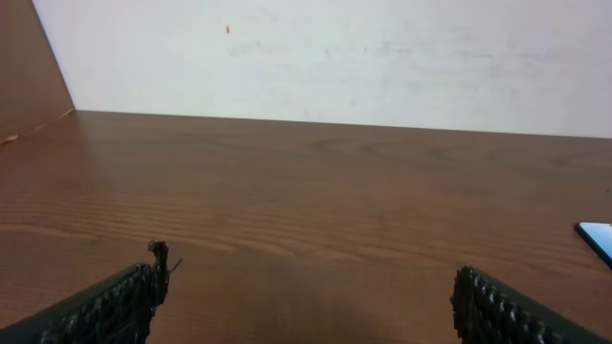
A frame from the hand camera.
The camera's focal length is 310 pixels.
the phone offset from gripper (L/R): right by 325 millimetres
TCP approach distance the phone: 212 millimetres
